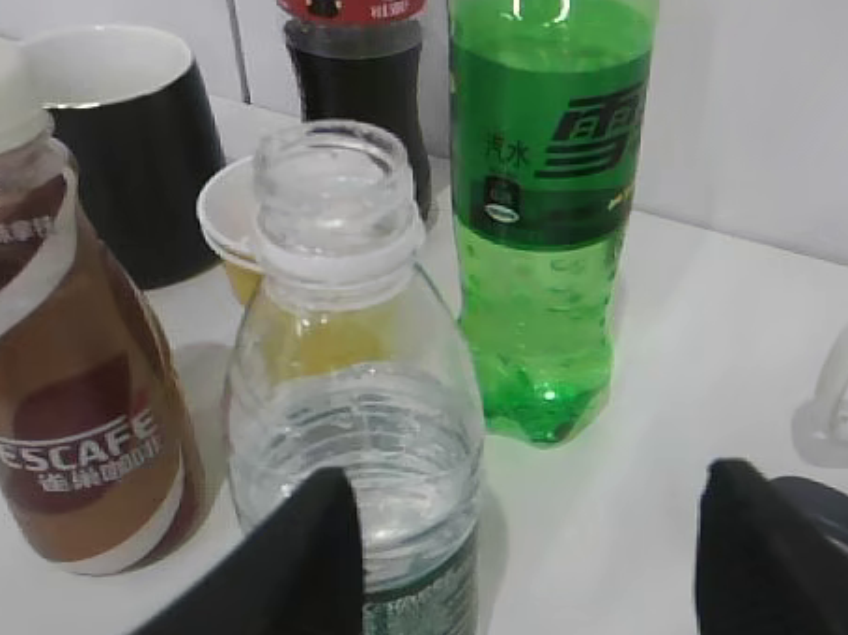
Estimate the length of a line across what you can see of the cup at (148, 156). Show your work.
Physical span ≈ 11.4 cm
Edge pixels: (98, 26), (194, 274)
Span in pixels = √((194 - 98)² + (274 - 26)²) = 266 px
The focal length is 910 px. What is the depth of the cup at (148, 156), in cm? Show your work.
Distance = focal length × physical span / span in pixels = 910 × 11.4 / 266 = 39.0 cm
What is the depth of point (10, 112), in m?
0.203
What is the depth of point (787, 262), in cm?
44.2
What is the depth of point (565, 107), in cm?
25.0
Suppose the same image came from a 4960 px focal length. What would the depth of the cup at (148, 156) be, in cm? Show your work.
Distance = focal length × physical span / span in pixels = 4960 × 11.4 / 266 = 212.6 cm
